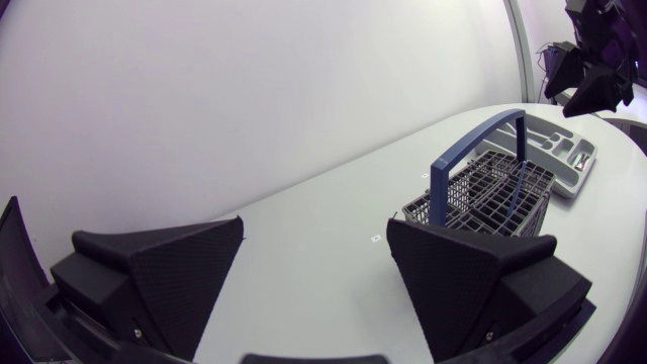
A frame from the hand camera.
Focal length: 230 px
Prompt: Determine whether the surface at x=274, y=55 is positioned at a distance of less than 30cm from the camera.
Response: No

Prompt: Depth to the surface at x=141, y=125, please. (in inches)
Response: 22.1in

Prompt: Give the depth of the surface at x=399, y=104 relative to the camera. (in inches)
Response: 30.3in

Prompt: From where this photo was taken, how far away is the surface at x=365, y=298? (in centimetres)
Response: 30.2cm

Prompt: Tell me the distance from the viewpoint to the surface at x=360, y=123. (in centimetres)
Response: 75.3cm

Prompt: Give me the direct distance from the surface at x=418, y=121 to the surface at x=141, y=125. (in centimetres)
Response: 97.6cm

